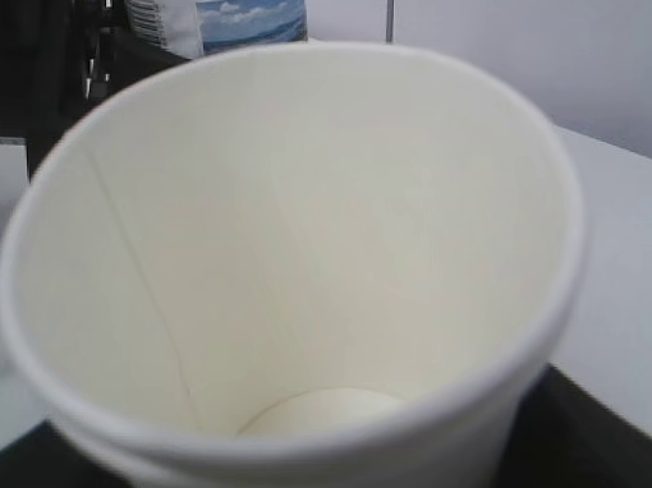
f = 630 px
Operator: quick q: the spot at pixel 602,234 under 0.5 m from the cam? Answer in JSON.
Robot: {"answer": true}
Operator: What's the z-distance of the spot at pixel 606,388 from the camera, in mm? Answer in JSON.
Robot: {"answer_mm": 230}
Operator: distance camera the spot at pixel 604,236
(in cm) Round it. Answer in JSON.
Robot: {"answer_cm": 30}
